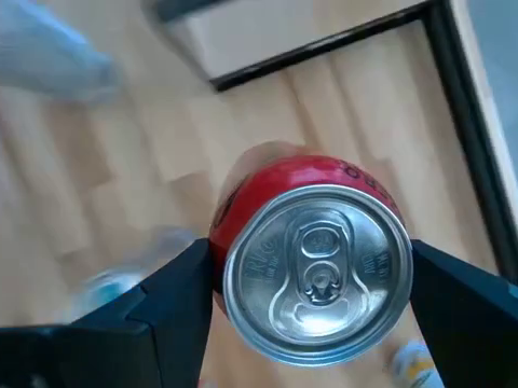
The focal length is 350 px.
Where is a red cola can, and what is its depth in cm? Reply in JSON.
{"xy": [313, 253], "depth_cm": 9.2}
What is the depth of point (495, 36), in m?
1.17
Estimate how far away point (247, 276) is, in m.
0.09
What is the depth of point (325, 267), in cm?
9.3
